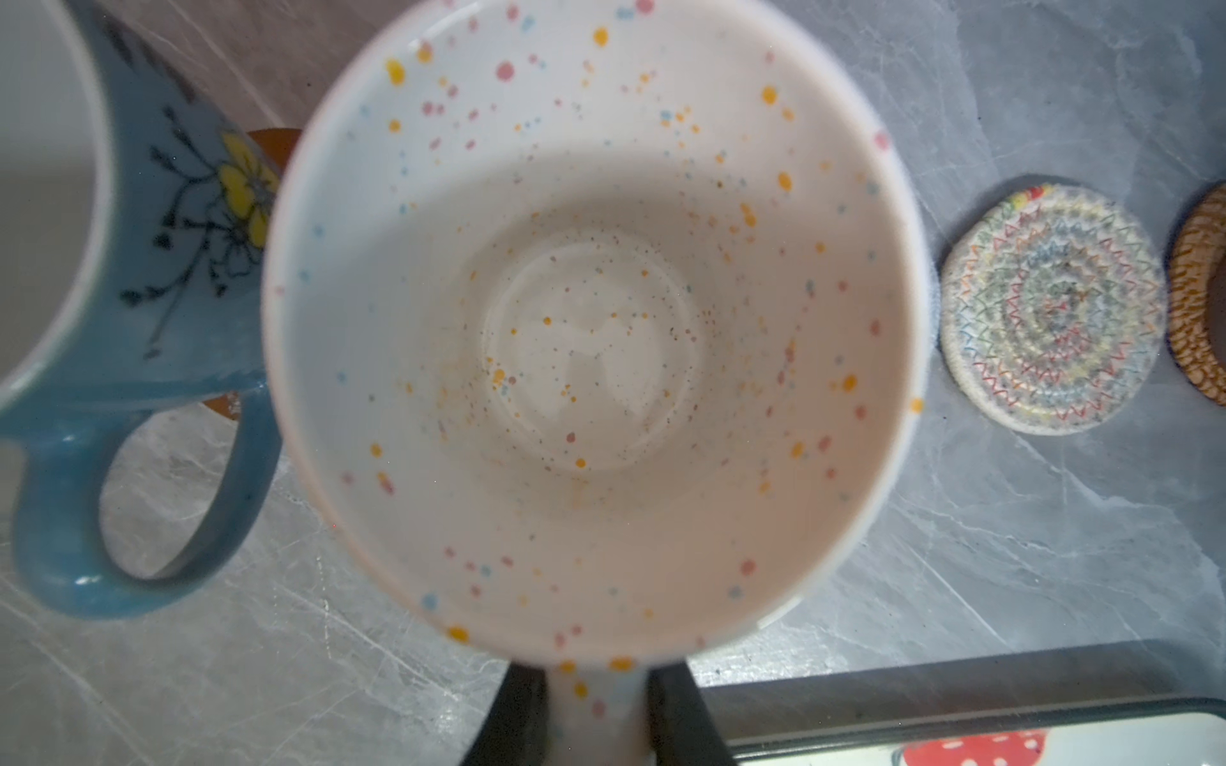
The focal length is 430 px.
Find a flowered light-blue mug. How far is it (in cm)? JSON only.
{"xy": [138, 189], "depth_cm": 6.9}
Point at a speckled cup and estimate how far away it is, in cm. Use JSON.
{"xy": [619, 419], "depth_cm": 14.1}
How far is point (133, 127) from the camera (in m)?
0.068
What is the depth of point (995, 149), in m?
0.197
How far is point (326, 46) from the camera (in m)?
0.178
